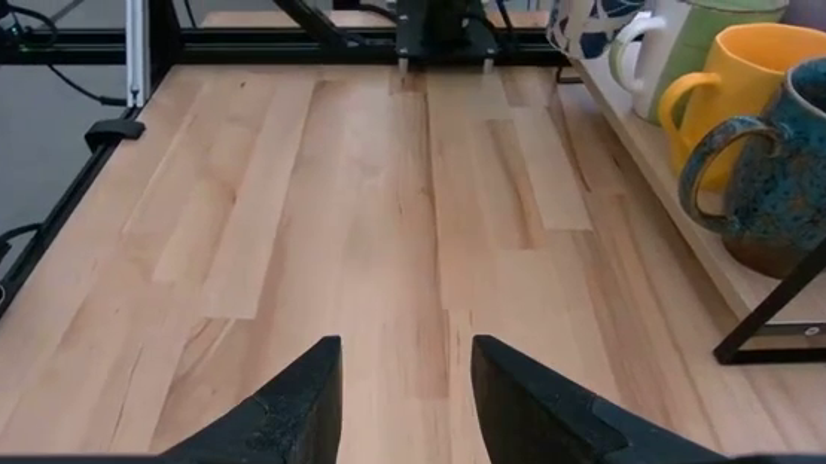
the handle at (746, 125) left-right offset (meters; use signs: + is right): +0.195
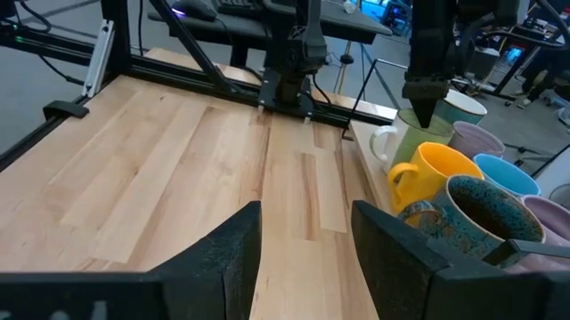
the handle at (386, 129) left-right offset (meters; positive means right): +0.152
